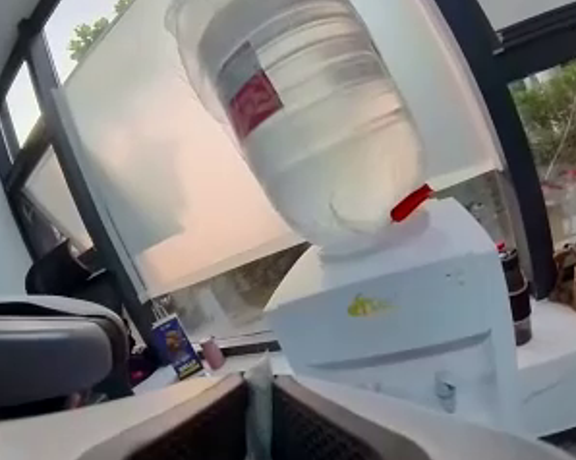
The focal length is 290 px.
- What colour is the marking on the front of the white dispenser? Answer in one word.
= Yellow
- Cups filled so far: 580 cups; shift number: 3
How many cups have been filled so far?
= So far, 580 cups have been filled.
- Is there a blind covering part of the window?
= Yes, a pale blind covers part of the window.
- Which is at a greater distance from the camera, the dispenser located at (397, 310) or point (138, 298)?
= point (138, 298)
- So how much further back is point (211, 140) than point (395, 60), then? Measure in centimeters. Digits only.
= 26.5
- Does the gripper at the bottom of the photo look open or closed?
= The gripper looks closed, or very nearly so.
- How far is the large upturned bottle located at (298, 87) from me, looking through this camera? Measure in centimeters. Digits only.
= 32.2
